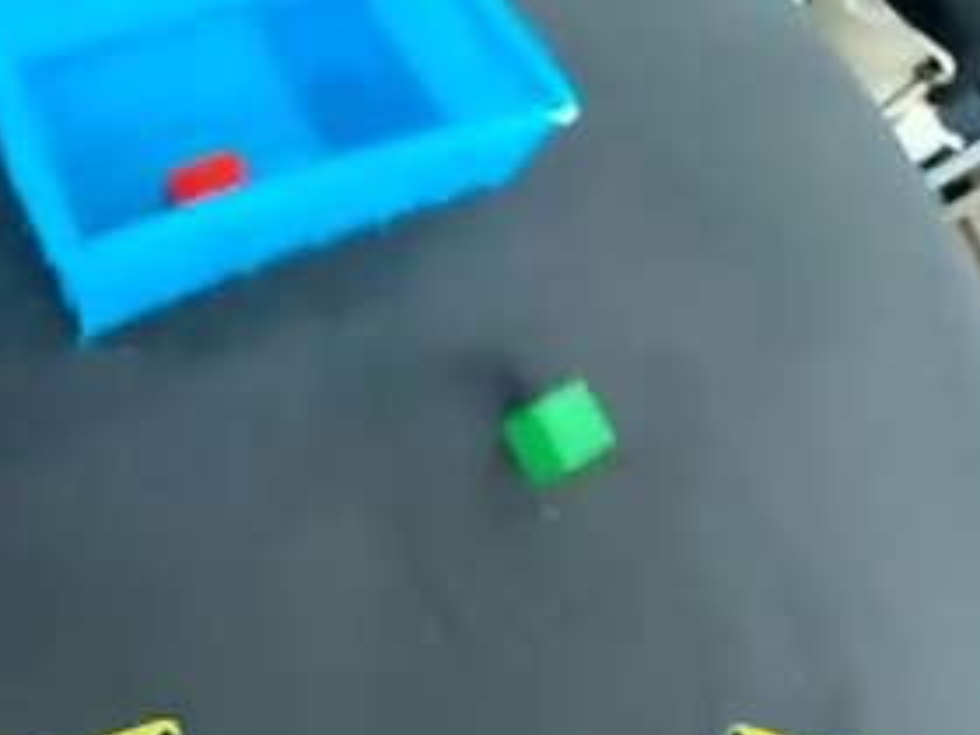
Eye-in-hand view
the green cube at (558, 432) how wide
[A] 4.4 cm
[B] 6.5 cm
[A]

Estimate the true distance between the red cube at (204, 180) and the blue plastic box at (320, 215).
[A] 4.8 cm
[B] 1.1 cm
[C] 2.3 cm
[A]

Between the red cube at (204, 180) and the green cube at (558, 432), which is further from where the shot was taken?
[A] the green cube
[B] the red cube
[A]

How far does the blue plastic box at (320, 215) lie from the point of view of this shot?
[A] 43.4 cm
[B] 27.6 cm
[B]

